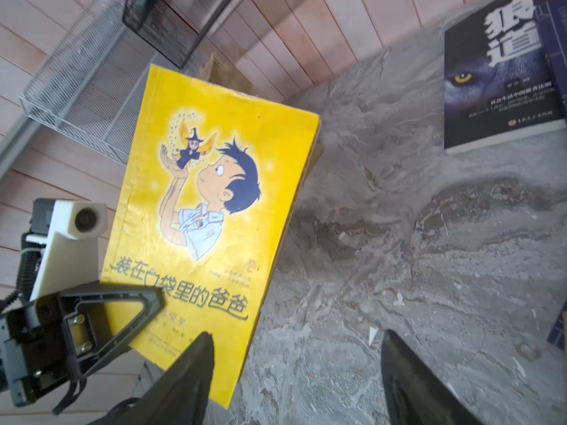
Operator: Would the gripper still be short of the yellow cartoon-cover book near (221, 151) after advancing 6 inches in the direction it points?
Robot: No.
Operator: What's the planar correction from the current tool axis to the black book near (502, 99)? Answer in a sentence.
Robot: The sideways and vertical offset from the gripper's axis to the black book near (502, 99) is 9.0 inches right and 2.8 inches up.
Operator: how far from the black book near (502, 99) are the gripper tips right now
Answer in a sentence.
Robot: Right now, the black book near (502, 99) is 13.1 inches from the gripper tips.
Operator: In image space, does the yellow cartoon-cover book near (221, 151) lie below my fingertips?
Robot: No.
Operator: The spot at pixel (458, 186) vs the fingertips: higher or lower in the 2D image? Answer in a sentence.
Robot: In the 2D image, the spot at pixel (458, 186) appears higher than the fingertips.
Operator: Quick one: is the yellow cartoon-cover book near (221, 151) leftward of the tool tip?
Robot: Yes.
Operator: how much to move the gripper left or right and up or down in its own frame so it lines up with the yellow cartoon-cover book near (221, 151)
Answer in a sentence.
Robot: The in-plane displacement from the gripper axis to the yellow cartoon-cover book near (221, 151) amounts to 2.3 inches left and 1.8 inches up.
